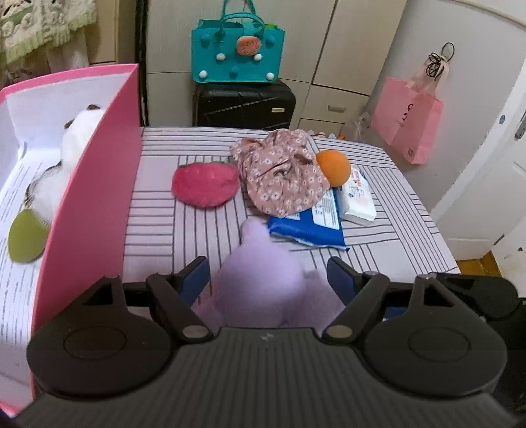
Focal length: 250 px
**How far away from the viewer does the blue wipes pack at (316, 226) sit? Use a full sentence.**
Seen from the camera, the blue wipes pack at (316, 226) lies at a depth of 23.5 cm.

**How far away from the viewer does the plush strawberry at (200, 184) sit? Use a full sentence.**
Seen from the camera, the plush strawberry at (200, 184) lies at a depth of 21.3 cm.

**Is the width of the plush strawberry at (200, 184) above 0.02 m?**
Yep.

